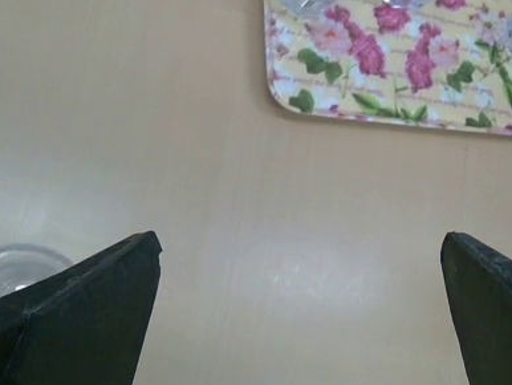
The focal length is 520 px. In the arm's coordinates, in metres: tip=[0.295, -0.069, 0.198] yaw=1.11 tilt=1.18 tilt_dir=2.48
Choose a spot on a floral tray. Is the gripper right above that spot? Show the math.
Floral tray: at (430, 67)
Going straight down, the gripper lands at: (175, 282)
Offset right in the picture ≈ 0.195 m
Offset up in the picture ≈ 0.180 m
Picture right, in the arm's axes = (cos(yaw), sin(yaw)) = (cos(1.11), sin(1.11)) = (0.445, 0.896)
Picture up, in the arm's axes = (-sin(yaw), cos(yaw)) = (-0.896, 0.445)
Move = offset right × picture right + offset up × picture up = 0.195 × (0.445, 0.896) + 0.180 × (-0.896, 0.445) = (-0.075, 0.255) m
New position = tip + move = (0.295, -0.069) + (-0.075, 0.255) = (0.220, 0.186) m
Distance to move = √((-0.075)² + 0.255²) = 0.266 m
Lined up (within 0.02 m)? 0.266 ≥ 0.02, so no
